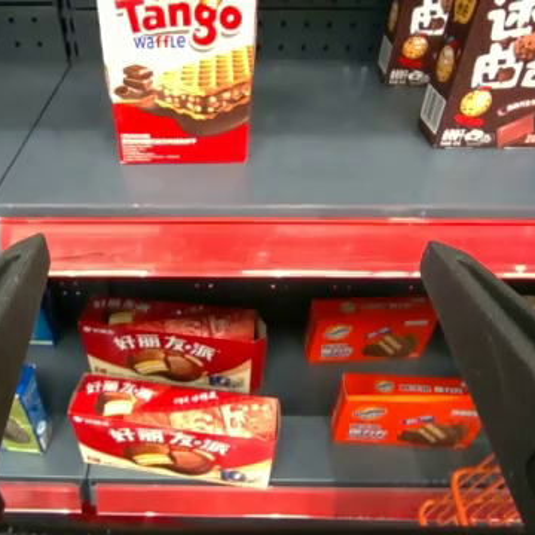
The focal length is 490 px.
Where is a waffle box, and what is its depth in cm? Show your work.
Position in the image: (177, 75)
Opposite edges: (107, 81), (253, 81)
Size in the image = 253 − 107 = 146 px
Physical size ≈ 9.8 cm
Depth = focal length × physical size / size in the image = 490 × 9.8 / 146 = 32.9 cm
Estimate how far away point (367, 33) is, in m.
0.497
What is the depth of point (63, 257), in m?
0.322
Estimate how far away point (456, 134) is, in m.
0.369
